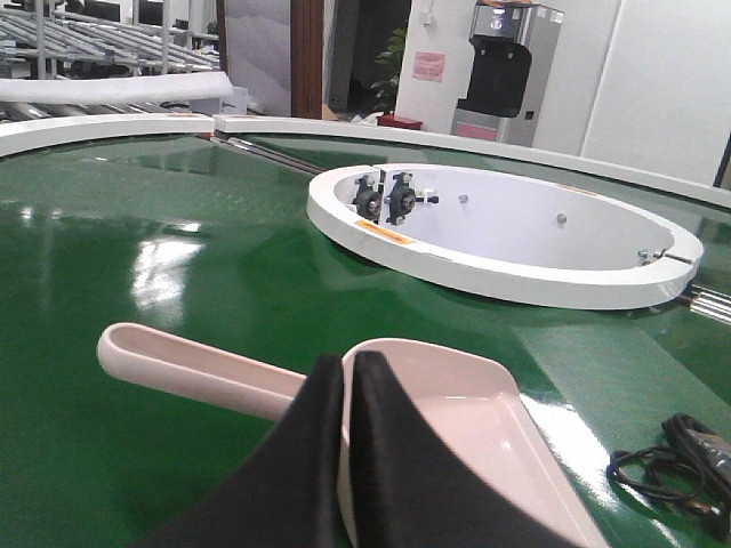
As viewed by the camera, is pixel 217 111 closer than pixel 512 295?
No

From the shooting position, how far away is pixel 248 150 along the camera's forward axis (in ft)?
4.115

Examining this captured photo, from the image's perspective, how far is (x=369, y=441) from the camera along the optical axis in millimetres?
85

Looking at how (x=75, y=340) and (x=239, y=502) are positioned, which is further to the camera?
(x=75, y=340)

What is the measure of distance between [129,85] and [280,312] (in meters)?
1.354

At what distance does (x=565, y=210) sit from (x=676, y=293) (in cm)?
43.9

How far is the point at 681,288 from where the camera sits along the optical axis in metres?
0.699

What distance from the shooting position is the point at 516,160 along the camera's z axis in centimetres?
165.4

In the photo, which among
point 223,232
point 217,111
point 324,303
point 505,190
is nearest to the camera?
point 324,303

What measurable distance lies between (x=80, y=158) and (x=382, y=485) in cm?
102.2

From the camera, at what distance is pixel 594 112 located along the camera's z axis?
11.416 ft

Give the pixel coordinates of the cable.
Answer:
(674, 468)

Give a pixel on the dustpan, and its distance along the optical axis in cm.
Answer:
(480, 412), 41.9 cm

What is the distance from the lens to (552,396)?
0.458 metres

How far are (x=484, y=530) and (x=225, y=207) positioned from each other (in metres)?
0.786

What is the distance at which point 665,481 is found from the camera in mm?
384

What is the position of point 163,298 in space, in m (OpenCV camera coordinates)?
(-0.171, 0.047, 0.530)

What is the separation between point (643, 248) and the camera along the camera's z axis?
934mm

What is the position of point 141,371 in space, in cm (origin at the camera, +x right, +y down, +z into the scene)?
(-9.8, 5.9, 27.2)
